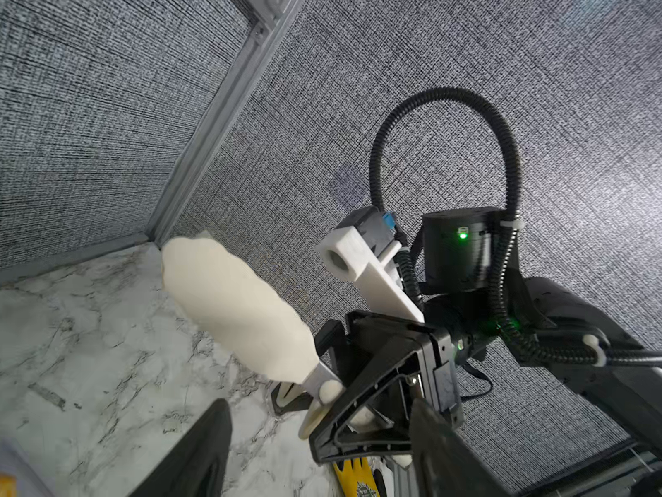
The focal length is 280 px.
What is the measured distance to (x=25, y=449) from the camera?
0.259 metres

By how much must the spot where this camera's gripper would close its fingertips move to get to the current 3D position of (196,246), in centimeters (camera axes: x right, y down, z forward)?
(-5.1, -5.4, 2.0)

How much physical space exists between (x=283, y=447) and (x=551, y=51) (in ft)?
2.362

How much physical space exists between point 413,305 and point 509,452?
654 millimetres

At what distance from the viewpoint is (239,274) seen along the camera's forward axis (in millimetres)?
119

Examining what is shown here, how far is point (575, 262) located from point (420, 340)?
1.647 ft

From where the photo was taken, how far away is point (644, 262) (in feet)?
1.608

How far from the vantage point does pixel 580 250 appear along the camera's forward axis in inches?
19.67

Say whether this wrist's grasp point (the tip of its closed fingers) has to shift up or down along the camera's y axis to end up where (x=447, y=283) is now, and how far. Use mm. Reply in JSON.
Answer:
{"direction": "up", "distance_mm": 25}

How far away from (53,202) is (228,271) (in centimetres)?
44.3

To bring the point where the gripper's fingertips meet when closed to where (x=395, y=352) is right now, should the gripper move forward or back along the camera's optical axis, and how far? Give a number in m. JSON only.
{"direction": "forward", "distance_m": 0.077}

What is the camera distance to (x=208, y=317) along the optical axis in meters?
0.114

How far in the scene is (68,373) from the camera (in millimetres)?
323

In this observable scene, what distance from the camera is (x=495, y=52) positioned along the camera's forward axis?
45.0cm

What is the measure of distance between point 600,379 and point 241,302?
272 mm

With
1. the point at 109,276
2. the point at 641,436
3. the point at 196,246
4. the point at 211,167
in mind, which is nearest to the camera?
the point at 196,246

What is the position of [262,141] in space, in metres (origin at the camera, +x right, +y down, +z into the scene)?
(-0.136, -0.197, 0.546)

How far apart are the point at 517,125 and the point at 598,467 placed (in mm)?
659

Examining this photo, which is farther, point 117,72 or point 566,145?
point 566,145

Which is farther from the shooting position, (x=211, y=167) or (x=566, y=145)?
(x=211, y=167)

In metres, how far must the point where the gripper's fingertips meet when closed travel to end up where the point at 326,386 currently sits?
0.064

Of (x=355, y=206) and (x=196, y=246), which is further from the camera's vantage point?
(x=355, y=206)

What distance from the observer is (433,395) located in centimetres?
17.0

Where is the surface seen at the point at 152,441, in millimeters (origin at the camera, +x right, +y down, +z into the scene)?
(-228, 229, 336)

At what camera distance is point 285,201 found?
1.861 feet

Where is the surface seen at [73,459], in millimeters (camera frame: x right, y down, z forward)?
(-276, 210, 277)

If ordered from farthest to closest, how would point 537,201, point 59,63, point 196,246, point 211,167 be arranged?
1. point 211,167
2. point 537,201
3. point 59,63
4. point 196,246
